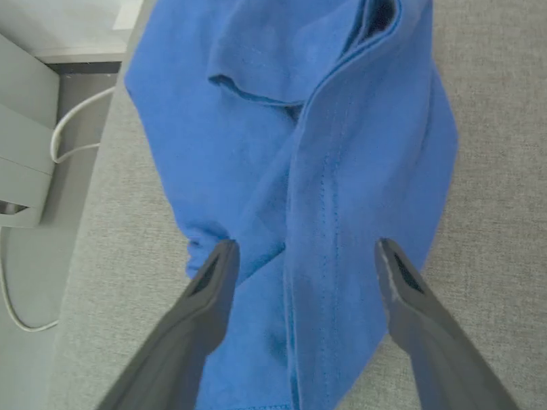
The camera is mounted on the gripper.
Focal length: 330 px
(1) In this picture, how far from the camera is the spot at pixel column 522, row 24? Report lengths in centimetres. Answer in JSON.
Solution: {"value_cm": 17.9}
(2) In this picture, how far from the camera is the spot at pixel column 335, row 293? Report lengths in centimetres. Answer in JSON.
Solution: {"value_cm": 13.3}
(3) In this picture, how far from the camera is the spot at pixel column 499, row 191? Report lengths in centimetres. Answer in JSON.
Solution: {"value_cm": 15.6}
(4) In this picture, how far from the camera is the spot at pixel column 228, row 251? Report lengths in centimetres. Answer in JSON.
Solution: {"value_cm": 9.5}
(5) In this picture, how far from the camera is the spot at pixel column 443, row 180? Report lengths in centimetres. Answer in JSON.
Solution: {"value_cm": 15.1}
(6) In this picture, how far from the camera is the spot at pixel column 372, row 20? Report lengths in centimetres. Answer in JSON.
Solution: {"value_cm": 13.3}
